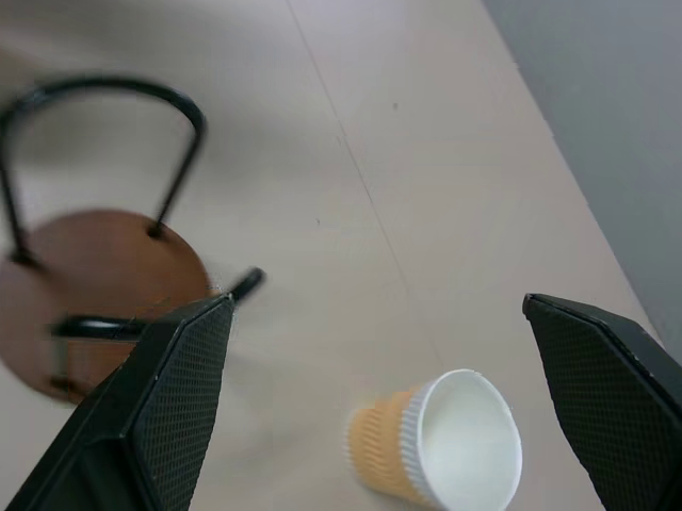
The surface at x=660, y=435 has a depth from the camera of 62 mm.
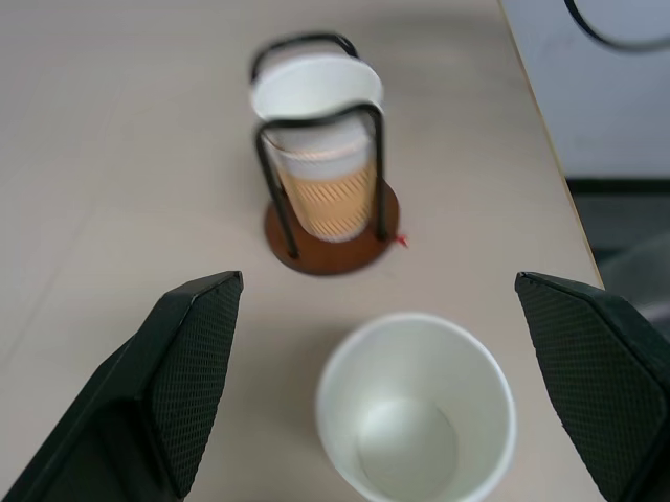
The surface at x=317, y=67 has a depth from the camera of 262 mm.
